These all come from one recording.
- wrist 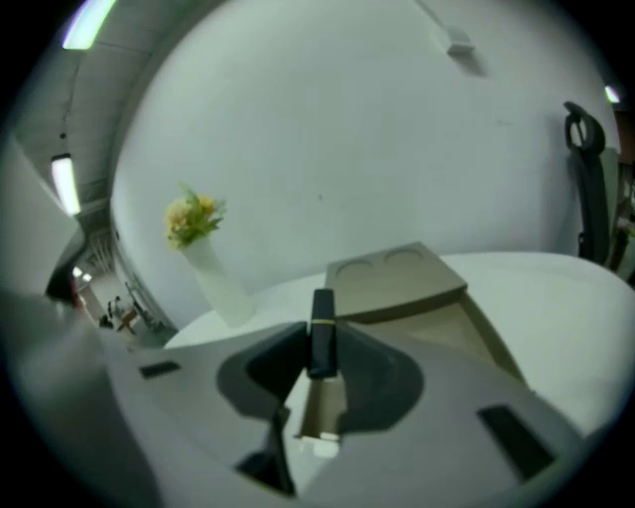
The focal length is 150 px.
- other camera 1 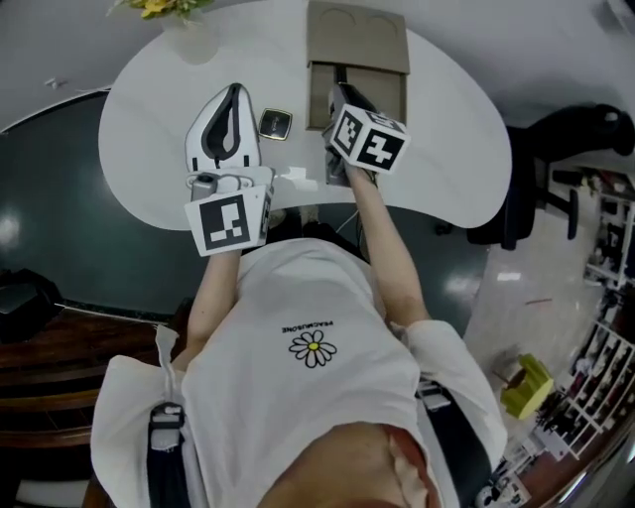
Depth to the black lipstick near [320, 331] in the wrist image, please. 4.1 inches.
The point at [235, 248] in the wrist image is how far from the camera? 21.0 inches.
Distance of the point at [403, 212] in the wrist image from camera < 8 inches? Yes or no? No.
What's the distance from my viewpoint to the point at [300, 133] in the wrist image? 12.9 inches.
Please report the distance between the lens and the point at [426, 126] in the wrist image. 9.8 inches.
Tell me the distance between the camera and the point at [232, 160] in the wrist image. 15.4 inches.
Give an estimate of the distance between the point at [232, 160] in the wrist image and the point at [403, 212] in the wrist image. 20.9 inches.
